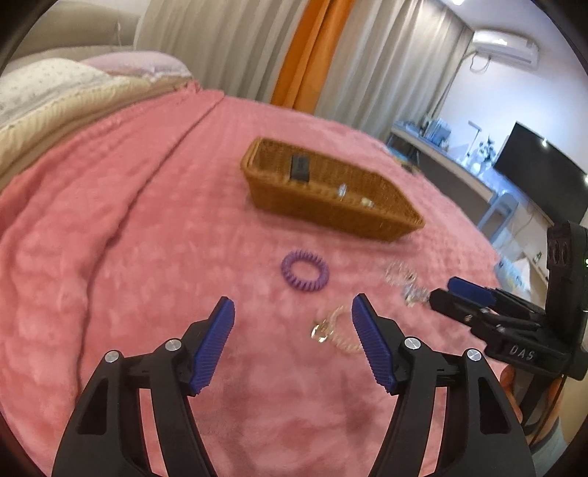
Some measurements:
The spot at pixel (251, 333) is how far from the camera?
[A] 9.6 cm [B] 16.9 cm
B
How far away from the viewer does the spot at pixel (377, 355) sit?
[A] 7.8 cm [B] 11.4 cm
A
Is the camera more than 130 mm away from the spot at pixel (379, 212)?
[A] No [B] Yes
B
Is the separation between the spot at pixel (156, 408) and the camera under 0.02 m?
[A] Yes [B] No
B
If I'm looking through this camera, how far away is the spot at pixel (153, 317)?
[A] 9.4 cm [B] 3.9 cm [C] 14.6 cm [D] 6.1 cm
C
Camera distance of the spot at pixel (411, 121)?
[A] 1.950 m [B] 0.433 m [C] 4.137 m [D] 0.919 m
A
